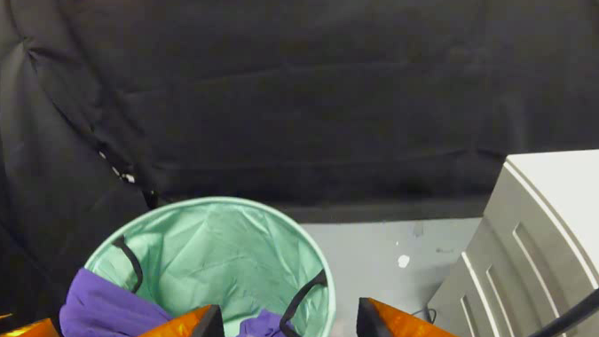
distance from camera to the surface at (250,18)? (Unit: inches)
24.8 in

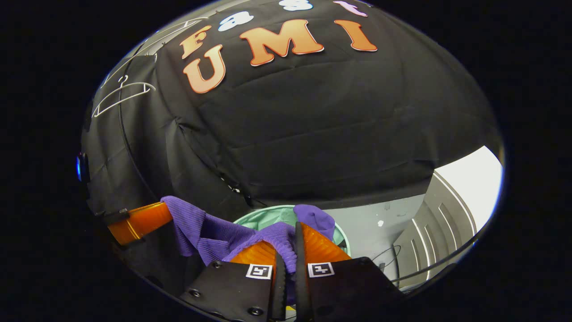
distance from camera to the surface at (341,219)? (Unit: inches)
40.8 in

